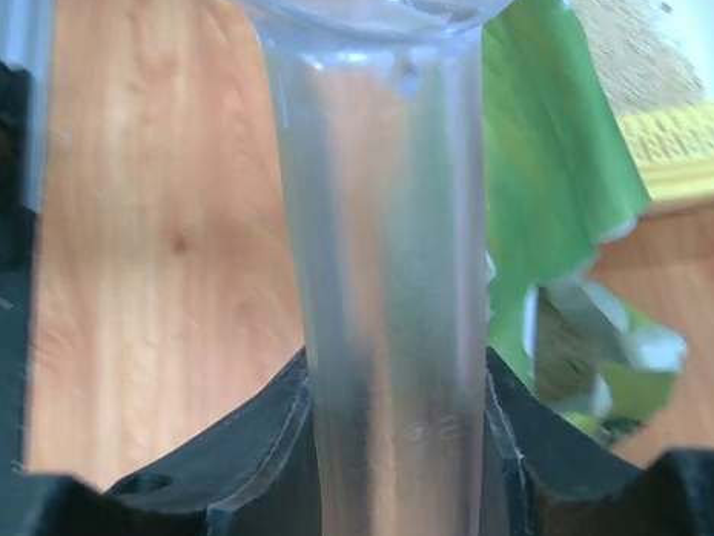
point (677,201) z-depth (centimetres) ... 44.5
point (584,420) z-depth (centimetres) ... 25.2
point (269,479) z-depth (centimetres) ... 8.1
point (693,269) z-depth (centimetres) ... 50.7
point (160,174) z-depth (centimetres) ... 57.5
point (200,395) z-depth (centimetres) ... 49.3
